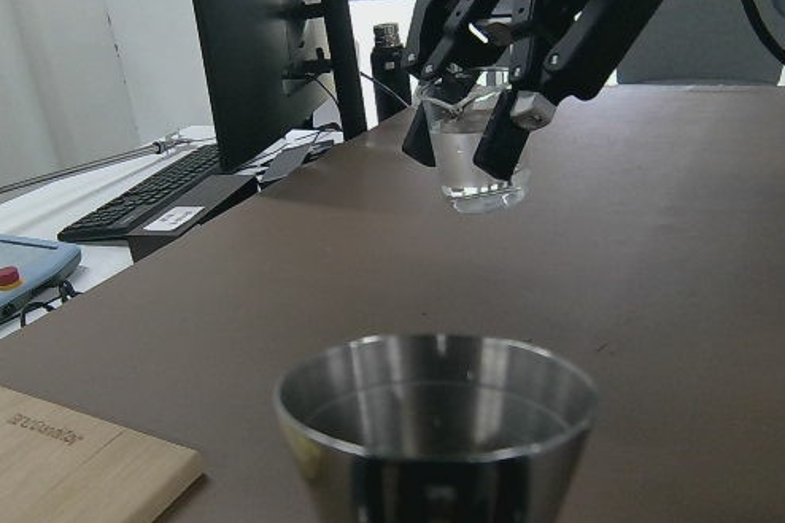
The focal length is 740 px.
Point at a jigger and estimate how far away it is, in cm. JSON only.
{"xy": [437, 444], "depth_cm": 23.7}
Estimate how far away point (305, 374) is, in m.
0.233
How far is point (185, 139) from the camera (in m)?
1.605
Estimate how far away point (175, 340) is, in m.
0.625
